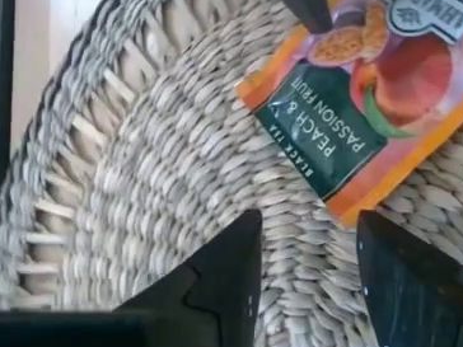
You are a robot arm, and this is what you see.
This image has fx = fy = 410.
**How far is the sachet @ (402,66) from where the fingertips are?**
About 5.4 centimeters.

